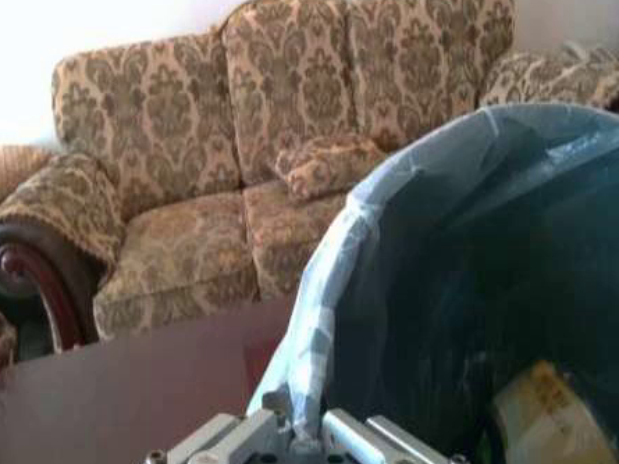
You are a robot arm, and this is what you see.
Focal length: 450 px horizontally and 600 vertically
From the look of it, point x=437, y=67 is 6.8 feet from the camera.
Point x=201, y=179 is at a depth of 6.3 feet.
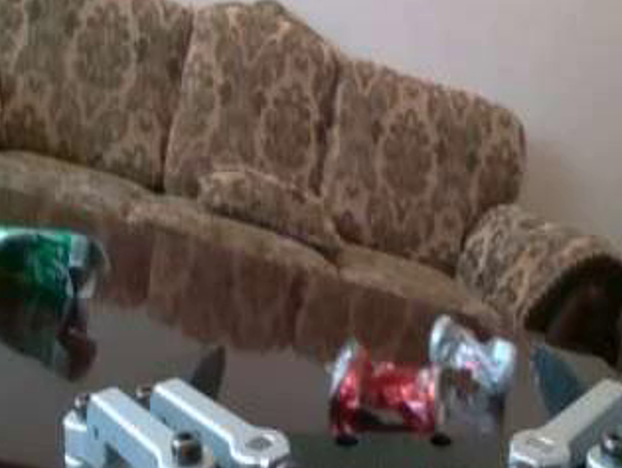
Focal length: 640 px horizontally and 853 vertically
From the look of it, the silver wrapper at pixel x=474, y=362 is 3.0 feet from the camera.
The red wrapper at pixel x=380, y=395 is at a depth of 2.3 feet.
